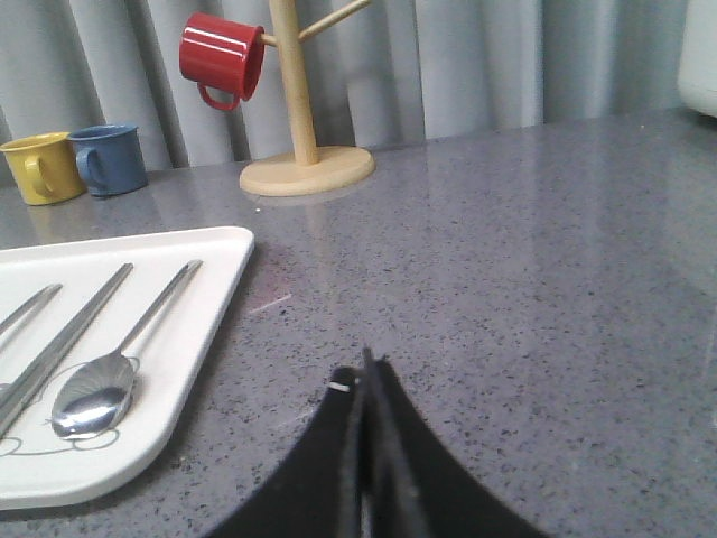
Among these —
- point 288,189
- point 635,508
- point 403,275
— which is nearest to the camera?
point 635,508

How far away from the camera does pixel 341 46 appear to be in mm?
644

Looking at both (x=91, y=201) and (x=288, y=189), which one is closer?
(x=288, y=189)

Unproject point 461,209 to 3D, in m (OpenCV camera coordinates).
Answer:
(0.088, -0.039, 0.457)

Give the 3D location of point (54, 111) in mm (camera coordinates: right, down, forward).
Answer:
(-376, -180, 696)

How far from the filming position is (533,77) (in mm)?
652

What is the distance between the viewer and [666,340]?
10.47 inches

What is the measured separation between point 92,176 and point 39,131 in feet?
0.520

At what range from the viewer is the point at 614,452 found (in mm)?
209

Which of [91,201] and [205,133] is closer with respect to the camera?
[91,201]

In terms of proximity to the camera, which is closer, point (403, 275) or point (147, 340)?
point (147, 340)

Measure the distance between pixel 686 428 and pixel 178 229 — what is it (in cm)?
41.3

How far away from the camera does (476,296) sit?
0.324 metres

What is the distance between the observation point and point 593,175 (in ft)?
1.611

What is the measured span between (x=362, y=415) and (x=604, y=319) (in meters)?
0.234

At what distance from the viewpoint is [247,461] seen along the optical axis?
22.8 centimetres

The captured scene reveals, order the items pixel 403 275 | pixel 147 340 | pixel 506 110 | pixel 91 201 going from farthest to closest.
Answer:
pixel 506 110
pixel 91 201
pixel 403 275
pixel 147 340

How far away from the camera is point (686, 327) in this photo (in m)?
0.273

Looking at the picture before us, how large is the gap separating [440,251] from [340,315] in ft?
0.330

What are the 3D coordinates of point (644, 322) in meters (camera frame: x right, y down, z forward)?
(0.146, 0.033, 0.281)

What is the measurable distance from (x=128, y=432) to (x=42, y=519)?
47 mm

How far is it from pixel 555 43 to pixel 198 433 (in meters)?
0.607

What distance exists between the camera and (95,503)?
0.219m
